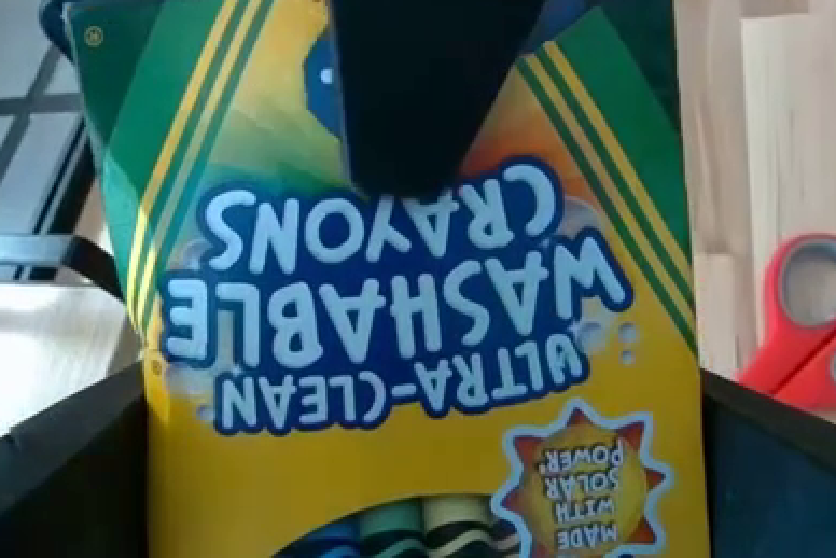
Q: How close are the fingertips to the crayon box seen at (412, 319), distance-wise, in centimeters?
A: About 3.2 centimeters.
